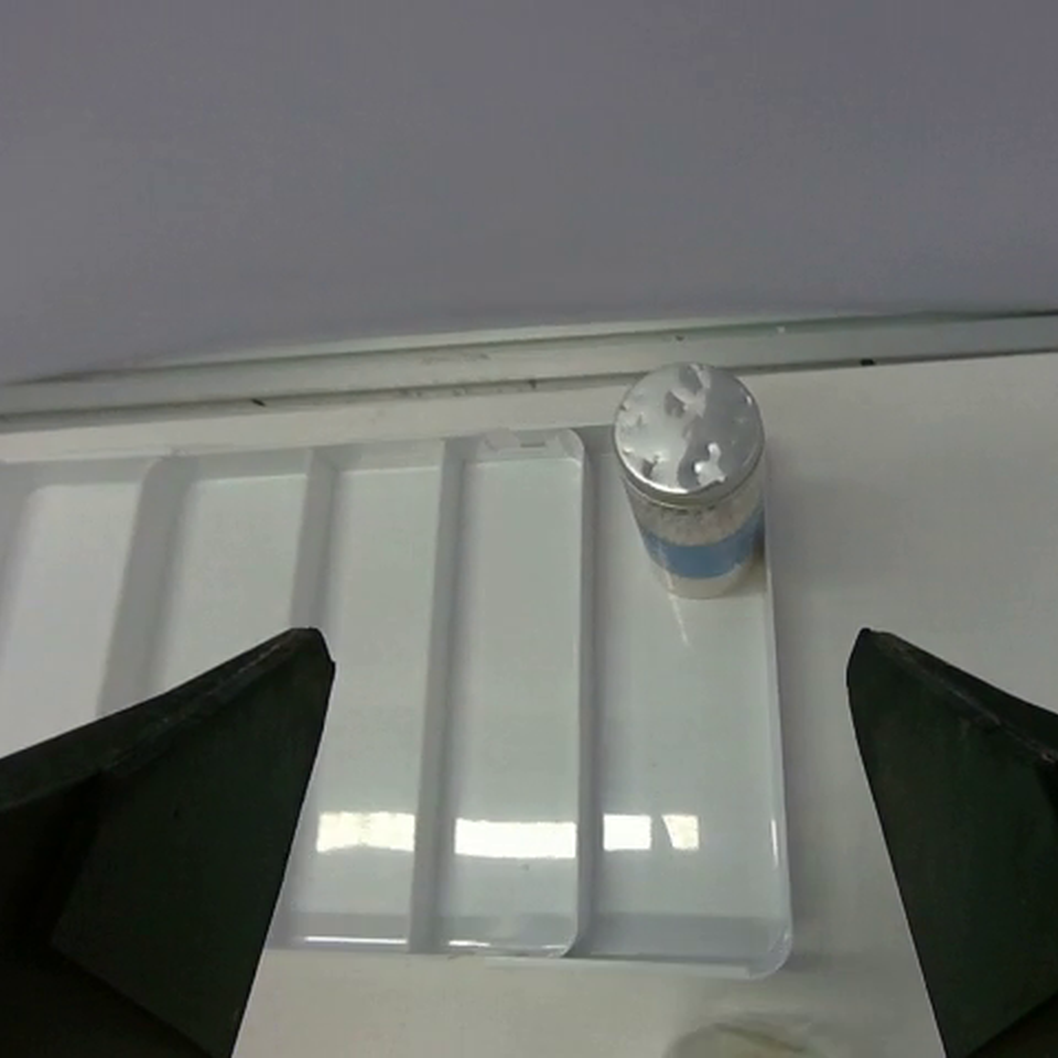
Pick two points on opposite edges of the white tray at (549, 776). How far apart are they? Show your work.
Physical span ~ 26.9 cm
Edges: (335, 946), (367, 446)
Apparent span = sqrt((367 - 335)**2 + (946 - 446)**2) = 501 px
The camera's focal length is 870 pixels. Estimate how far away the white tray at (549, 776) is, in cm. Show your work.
Depth = focal length * physical span / apparent span = 870 * 26.9 / 501 = 46.7 cm
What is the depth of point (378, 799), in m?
0.45
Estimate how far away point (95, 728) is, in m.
0.10
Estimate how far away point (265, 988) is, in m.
0.43
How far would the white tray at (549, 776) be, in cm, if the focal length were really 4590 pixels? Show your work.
Depth = focal length * physical span / apparent span = 4590 * 26.9 / 501 = 246.4 cm
